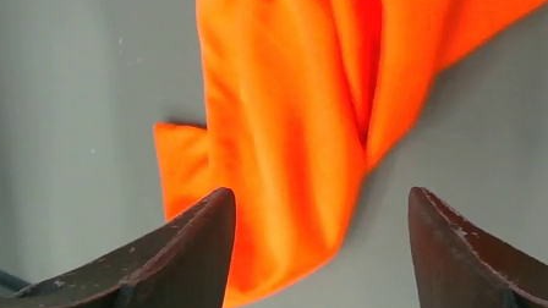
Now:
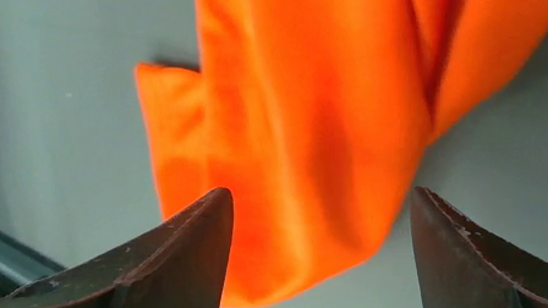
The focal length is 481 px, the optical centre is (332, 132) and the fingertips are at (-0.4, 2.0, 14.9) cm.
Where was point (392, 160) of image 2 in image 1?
[342, 185]
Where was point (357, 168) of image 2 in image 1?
[319, 191]
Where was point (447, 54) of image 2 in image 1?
[371, 110]
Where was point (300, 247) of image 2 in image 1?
[279, 250]
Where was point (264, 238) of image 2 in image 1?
[254, 246]
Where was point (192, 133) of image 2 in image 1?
[197, 175]
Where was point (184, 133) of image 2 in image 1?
[190, 175]
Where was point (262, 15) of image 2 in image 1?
[252, 87]
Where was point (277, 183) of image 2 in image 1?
[262, 206]
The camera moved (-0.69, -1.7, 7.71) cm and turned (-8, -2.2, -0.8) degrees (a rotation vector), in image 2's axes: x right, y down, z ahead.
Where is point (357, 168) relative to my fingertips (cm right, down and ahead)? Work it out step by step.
In image 1: (319, 191)
Lens distortion: small
Corrected for the turn = (319, 191) rotated by (8, 2.2, 0.8) degrees = (337, 123)
Parallax in y = 123 - 168 = -45 px
Pixels from centre = 123 - 132 = -9 px
Depth = (focal length * move down - pixels from centre * move ahead) / parallax = (481 * (-1.7) - (-9) * 7.71) / (-45) = (-817.7 - (-69.39)) / (-45) = -748.31 / (-45) = 16.6 cm
Right of the camera = (x - centre x) * depth / focal length = (357 - 332) * 16.6 / 481 = 0.9 cm
Down from the camera = (y - centre y) * depth / focal length = (168 - 132) * 16.6 / 481 = 1.2 cm
Offset = (right, down, depth) - fingertips = (0.9, 1.2, 16.6) - (-0.4, 2.0, 14.9) = (1.3, -0.8, 1.7) cm
Is that point where the fingertips would close? no
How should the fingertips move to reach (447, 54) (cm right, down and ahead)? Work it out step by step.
In image 1: (371, 110)
Lens distortion: small
Corrected for the turn = (371, 110) rotated by (8, 2.2, 0.8) degrees = (391, 42)
Parallax in x = 391 - 447 = -56 px
Pixels from centre = 391 - 332 = 59 px
Depth = (focal length * move right - pixels from centre * move ahead) / parallax = (481 * (-0.69) - 59 * 7.71) / (-56) = (-331.89 - 454.89) / (-56) = -786.78 / (-56) = 14.0 cm
Right of the camera = (x - centre x) * depth / focal length = (447 - 332) * 14.0 / 481 = 3.3 cm
Down from the camera = (y - centre y) * depth / focal length = (54 - 132) * 14.0 / 481 = -2.3 cm
Offset = (right, down, depth) - fingertips = (3.3, -2.3, 14.0) - (-0.4, 2.0, 14.9) = (3.7, -4.3, -0.9) cm
Is that point where the fingertips would close? no
